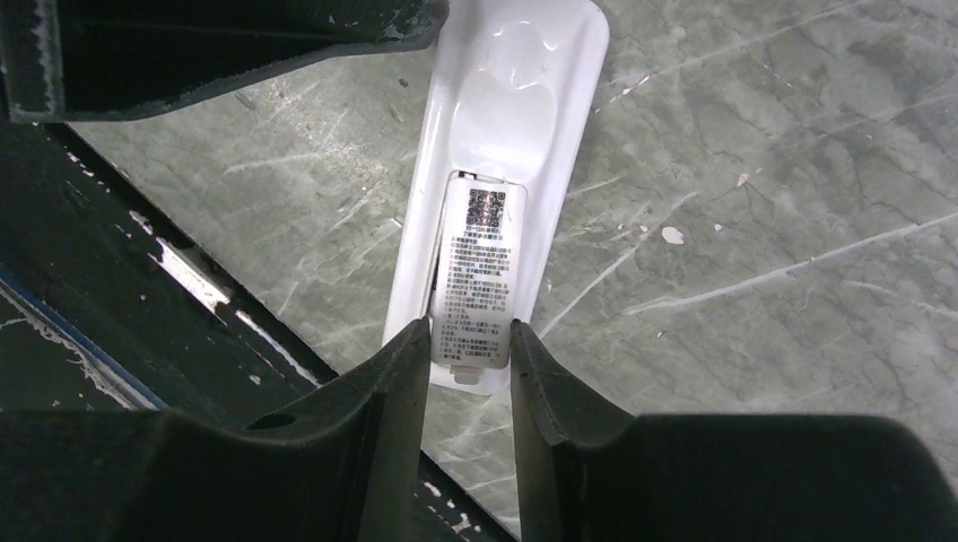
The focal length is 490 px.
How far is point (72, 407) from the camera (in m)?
0.207
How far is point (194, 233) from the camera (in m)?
0.184
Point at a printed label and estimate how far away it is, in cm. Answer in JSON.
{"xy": [480, 271], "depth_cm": 14.8}
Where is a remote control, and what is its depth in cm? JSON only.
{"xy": [508, 124], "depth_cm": 14.5}
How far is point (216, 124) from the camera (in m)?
0.170
